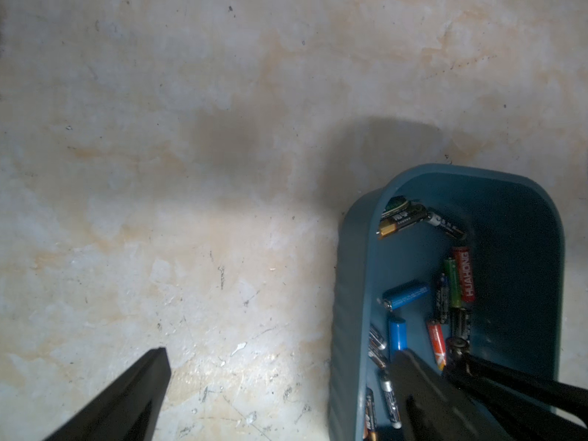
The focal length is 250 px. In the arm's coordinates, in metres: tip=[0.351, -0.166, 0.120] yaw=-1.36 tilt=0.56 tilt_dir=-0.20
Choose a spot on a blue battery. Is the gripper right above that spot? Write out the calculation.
Blue battery: at (397, 297)
Spot straight below the gripper: (256, 293)
Gap right in the image ≈ 0.123 m
Gap up in the image ≈ -0.009 m
Image right, in the arm's axes = (cos(yaw), sin(yaw)) = (cos(-1.36), sin(-1.36)) = (0.209, -0.978)
Image up, in the arm's axes = (-sin(yaw), cos(yaw)) = (0.978, 0.209)
Move = gap right × image right + gap up × image up = 0.123 × (0.209, -0.978) + (-0.009) × (0.978, 0.209) = (0.017, -0.122) m
Goal = tip + move = (0.351, -0.166) + (0.017, -0.122) = (0.368, -0.288) m
Distance to move = √(0.017² + (-0.122)²) = 0.123 m
Lined up (within 0.02 m)? 0.123 ≥ 0.02, so no
